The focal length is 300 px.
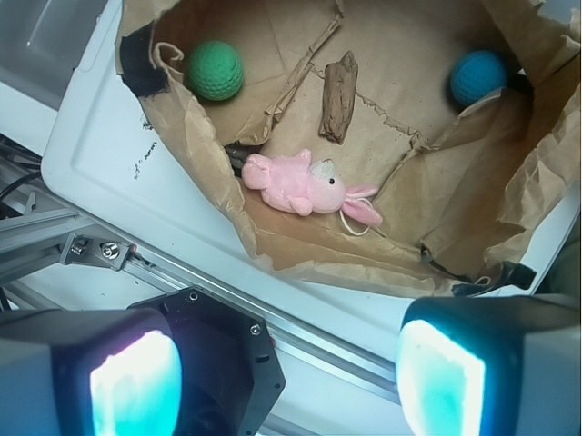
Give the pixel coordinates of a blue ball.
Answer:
(477, 77)

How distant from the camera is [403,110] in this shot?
23.5cm

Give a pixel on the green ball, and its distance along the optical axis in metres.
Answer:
(215, 70), 0.197 metres

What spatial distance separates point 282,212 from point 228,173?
102 millimetres

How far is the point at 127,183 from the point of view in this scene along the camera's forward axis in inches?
9.76

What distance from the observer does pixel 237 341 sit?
251 mm

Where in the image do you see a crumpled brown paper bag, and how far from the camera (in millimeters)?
(536, 163), 145 millimeters

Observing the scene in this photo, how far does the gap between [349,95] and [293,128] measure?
0.049 metres

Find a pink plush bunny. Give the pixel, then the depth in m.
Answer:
[306, 185], 0.214 m

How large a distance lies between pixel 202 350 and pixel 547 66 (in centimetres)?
28.8

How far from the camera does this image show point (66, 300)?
0.290m

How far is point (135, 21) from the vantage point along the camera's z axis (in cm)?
12.2

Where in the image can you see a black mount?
(227, 363)

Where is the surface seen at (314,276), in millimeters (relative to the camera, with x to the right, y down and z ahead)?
(16, 23, 129)

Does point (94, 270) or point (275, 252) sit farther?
point (94, 270)

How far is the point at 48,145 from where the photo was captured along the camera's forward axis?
0.242 meters

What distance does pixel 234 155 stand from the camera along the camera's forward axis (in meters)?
0.229

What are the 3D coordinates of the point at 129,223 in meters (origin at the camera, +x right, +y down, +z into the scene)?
(-0.125, 0.001, 0.252)

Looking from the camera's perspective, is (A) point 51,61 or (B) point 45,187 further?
(A) point 51,61

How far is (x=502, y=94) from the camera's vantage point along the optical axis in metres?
0.205

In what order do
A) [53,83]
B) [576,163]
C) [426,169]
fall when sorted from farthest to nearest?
[53,83]
[426,169]
[576,163]

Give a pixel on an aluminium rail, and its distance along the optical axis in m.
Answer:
[44,258], 0.206 m

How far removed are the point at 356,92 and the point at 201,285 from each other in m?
0.204
